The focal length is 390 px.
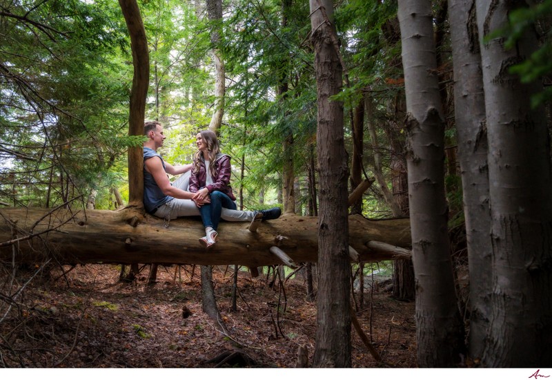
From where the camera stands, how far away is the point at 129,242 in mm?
4922

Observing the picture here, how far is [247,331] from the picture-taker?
6793 mm

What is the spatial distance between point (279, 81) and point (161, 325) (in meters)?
4.84

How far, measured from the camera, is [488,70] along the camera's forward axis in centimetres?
269

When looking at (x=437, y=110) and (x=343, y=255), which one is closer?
(x=437, y=110)

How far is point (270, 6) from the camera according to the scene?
27.5ft

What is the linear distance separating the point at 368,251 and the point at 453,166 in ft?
6.83

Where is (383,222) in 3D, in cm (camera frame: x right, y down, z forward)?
(160, 49, 580)

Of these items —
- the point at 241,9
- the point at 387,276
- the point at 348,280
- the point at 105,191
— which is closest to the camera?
the point at 348,280

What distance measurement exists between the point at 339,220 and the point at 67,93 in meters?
5.19

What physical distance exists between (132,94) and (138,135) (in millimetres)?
537

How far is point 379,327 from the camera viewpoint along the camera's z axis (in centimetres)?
735

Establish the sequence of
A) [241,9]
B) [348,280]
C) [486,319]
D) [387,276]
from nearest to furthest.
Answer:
1. [486,319]
2. [348,280]
3. [241,9]
4. [387,276]

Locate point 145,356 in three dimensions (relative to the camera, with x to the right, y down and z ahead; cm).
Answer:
(-172, 218, 513)

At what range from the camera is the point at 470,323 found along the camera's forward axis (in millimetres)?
3168

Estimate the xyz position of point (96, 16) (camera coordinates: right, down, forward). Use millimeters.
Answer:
(-2901, -2801, 6293)

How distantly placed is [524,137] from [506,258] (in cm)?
81

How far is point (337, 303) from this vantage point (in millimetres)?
3764

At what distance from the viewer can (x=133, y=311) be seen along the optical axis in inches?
264

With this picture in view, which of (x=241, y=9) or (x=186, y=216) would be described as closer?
(x=186, y=216)

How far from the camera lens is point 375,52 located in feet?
17.6

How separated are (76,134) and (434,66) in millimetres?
5121

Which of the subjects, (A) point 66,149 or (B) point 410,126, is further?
(A) point 66,149
